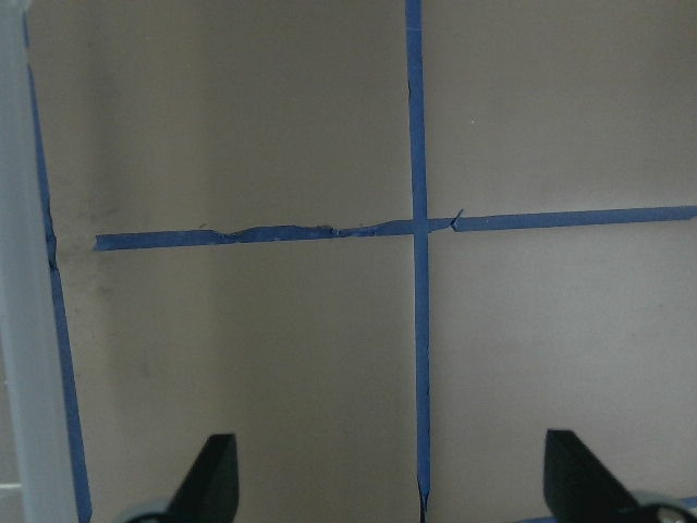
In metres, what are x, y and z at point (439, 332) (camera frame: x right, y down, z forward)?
(0.059, 0.053, 0.356)

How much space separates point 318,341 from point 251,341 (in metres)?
0.046

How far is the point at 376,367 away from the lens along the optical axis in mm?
354

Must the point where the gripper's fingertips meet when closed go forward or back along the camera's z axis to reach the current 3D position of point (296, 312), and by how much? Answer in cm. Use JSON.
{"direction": "forward", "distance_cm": 18.1}

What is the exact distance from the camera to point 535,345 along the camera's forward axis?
36.6cm

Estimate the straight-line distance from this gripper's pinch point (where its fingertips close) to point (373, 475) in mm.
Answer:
231

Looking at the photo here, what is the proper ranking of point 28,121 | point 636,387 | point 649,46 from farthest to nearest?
1. point 636,387
2. point 649,46
3. point 28,121

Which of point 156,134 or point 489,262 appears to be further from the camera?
point 489,262

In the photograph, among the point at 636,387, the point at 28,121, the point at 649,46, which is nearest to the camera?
the point at 28,121

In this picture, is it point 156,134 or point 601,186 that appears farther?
point 601,186

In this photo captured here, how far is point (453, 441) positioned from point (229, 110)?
0.916 feet

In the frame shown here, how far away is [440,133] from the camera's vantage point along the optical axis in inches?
13.09

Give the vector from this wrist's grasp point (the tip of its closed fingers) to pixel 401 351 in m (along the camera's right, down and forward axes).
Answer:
(0.022, 0.006, 0.195)

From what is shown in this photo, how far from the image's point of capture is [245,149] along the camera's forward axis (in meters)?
0.319

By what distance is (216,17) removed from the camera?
305 mm

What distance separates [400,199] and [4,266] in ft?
0.832

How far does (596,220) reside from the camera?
356mm

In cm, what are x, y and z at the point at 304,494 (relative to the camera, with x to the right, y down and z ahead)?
(-3.7, 17.1, 36.4)

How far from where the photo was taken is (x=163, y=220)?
0.320m

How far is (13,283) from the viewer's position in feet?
1.034

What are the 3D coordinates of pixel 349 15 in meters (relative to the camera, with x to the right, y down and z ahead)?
(-0.004, -0.151, 0.313)

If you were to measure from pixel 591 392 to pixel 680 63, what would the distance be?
0.242 metres

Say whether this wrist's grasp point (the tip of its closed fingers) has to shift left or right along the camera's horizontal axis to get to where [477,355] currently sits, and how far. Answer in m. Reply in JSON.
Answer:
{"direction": "right", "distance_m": 0.077}

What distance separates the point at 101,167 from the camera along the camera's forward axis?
0.311 meters

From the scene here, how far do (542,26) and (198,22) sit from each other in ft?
0.719

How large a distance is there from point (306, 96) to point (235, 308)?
145 millimetres
